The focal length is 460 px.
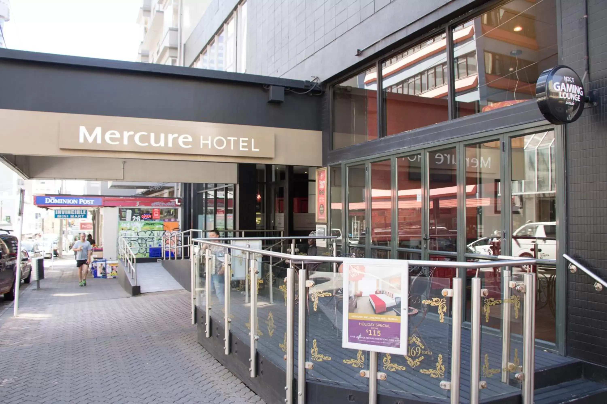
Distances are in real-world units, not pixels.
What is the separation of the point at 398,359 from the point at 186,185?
20.6 meters

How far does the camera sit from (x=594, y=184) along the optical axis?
491cm

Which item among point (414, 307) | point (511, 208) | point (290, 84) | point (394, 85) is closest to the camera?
point (414, 307)

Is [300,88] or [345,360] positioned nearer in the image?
[345,360]

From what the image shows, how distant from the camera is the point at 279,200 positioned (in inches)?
572

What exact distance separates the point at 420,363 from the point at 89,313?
28.9ft

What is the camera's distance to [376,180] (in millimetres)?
8617

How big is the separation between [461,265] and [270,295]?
6.93 ft

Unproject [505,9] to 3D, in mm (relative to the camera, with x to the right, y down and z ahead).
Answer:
(2694, -2570, 6152)

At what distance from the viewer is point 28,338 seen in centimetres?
799

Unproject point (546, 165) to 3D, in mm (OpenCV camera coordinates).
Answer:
(2918, -438, 5527)

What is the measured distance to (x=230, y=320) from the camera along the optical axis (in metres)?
5.87

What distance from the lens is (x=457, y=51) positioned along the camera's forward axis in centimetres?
700

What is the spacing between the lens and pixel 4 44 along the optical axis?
71.8 ft

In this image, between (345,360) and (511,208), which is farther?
(511,208)

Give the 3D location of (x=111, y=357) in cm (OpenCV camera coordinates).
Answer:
(-279, 227, 670)

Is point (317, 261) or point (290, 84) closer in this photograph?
point (317, 261)

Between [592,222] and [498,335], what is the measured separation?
2001 millimetres

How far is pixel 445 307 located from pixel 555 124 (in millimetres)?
2691

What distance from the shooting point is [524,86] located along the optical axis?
586cm

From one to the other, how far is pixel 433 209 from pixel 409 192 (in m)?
0.65

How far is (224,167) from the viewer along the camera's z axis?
1413cm

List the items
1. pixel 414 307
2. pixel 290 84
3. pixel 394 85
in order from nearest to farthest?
pixel 414 307 → pixel 394 85 → pixel 290 84
